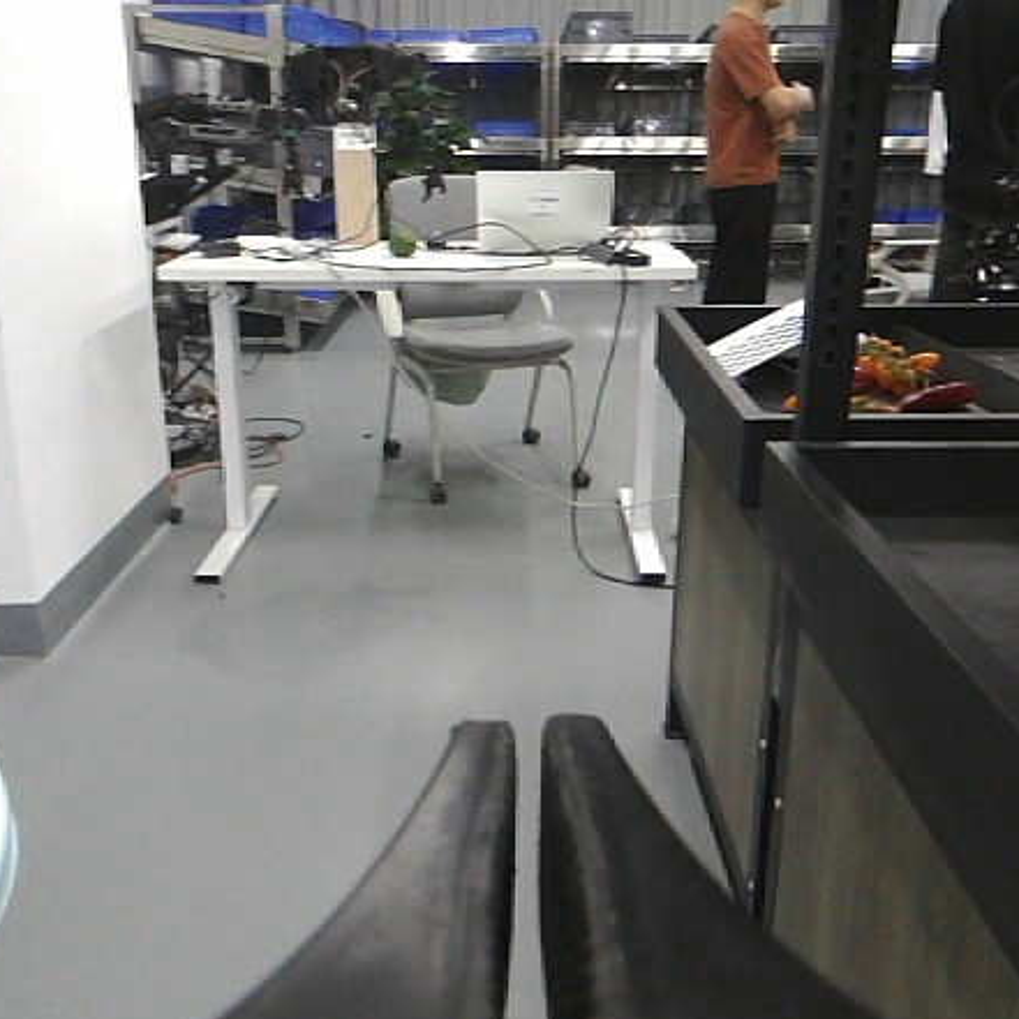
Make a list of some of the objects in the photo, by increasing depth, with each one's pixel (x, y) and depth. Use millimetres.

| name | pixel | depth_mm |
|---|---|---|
| red chili pepper | [948, 396] | 1508 |
| white laptop | [544, 209] | 2643 |

